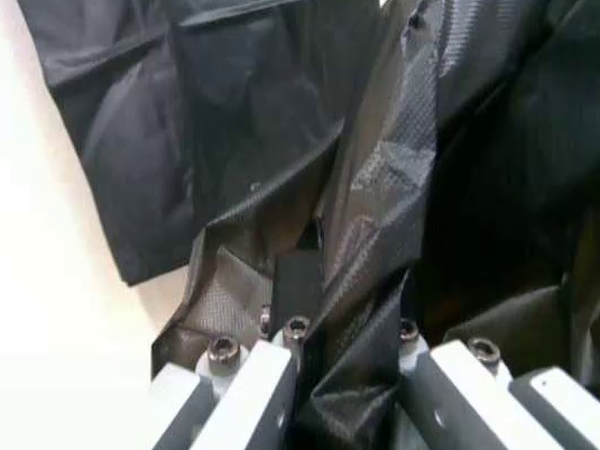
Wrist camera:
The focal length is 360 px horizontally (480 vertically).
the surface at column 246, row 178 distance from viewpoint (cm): 28
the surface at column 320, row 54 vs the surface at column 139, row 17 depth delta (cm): 6
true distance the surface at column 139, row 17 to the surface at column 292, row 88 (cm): 12
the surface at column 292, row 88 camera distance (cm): 30
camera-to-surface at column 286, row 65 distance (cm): 30
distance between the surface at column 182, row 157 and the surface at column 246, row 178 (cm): 5
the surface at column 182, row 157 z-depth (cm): 26
